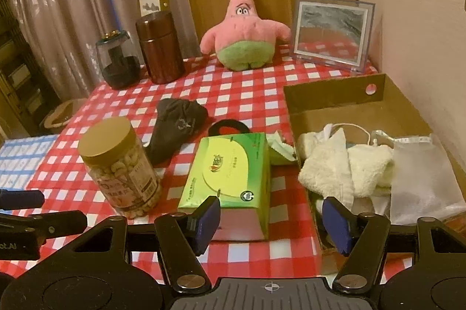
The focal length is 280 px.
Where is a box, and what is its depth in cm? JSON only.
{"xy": [232, 164], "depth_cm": 34.0}
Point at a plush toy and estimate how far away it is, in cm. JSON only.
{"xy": [244, 40], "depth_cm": 66.5}
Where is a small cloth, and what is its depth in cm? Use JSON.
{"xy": [180, 118], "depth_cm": 51.0}
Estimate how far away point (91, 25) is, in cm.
150.9
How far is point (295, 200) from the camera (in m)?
0.39
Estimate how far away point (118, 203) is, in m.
0.37
